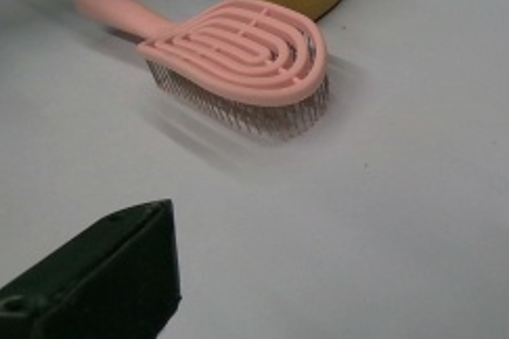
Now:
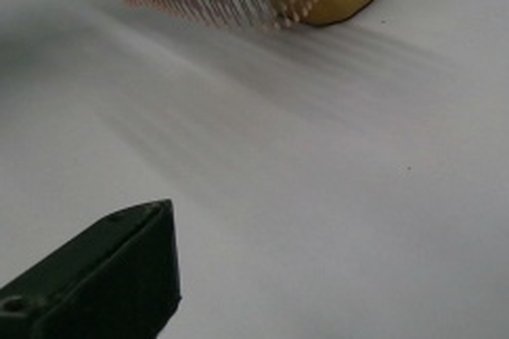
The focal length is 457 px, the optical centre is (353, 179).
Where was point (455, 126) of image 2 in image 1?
[417, 123]
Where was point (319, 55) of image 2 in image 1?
hidden
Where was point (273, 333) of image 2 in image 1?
[255, 328]
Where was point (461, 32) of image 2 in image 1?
[419, 34]
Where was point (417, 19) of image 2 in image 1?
[378, 24]
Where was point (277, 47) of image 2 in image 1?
hidden
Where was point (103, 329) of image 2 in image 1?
on the gripper
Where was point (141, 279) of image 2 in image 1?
on the gripper
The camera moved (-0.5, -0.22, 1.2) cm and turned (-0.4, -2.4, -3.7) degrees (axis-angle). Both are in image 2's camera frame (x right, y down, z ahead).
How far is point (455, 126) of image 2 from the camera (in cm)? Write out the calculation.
In image 1: (417, 123)
Lens distortion: small
Corrected for the turn = (417, 123) rotated by (0.4, 2.4, 3.7) degrees = (440, 124)
Shift in x = 440 - 455 = -15 px
Pixels from centre = 440 - 353 = 87 px
Depth = (focal length · move right - pixels from centre · move ahead) / shift = (457 · (-0.5) - 87 · 1.2) / (-15) = (-228.5 - 104.4) / (-15) = -332.9 / (-15) = 22.2 cm
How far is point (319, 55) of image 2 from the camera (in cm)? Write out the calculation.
In image 1: hidden, so can't triangulate
Depth by eye ≈ 27.3 cm
